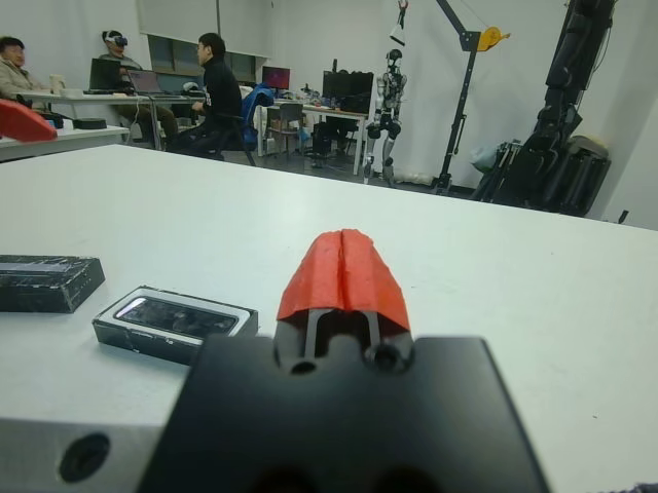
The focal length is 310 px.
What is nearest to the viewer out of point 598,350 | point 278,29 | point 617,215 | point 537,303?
point 598,350

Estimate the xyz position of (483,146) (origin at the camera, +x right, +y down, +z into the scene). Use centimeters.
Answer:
(141.2, -117.0, 299.1)

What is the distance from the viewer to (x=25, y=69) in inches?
93.72

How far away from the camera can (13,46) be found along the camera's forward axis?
2114mm

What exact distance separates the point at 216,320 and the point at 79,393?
9.0 centimetres

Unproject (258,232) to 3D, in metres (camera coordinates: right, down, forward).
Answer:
(-0.110, -0.046, 0.418)

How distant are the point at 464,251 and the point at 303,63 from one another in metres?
4.34

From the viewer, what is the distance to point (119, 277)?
0.30 m

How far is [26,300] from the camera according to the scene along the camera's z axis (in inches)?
9.40

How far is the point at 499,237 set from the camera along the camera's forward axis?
1.572 feet

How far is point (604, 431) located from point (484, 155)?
10.280 ft

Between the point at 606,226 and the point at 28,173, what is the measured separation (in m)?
1.09

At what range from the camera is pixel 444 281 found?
350 mm

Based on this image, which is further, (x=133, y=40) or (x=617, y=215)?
(x=133, y=40)

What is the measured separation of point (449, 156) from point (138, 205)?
2.95 meters

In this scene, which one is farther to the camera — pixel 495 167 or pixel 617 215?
pixel 495 167

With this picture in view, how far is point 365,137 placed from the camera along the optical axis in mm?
3412

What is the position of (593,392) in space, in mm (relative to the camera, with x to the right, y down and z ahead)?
(193, 96, 229)

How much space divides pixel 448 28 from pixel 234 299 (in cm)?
338.3

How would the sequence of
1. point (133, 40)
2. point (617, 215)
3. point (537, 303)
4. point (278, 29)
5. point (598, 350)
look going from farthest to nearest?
point (278, 29) > point (133, 40) > point (617, 215) > point (537, 303) > point (598, 350)

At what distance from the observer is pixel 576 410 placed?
0.21 m

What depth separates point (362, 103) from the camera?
354.0cm

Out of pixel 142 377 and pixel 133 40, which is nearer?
pixel 142 377
